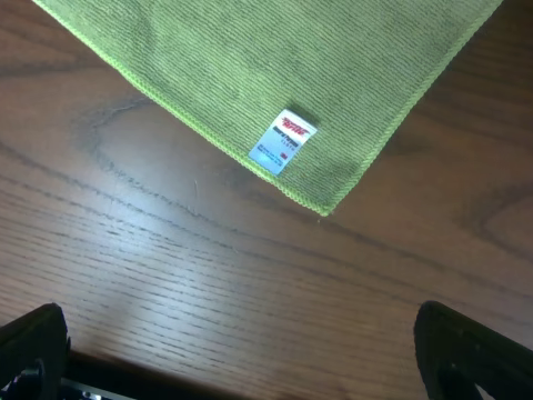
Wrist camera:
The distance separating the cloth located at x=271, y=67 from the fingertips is 15.0 centimeters.
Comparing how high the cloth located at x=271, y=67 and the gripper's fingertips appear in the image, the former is higher.
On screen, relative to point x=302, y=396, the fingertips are higher.
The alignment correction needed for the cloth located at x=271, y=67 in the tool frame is 1.9 centimeters right and 5.5 centimeters up.
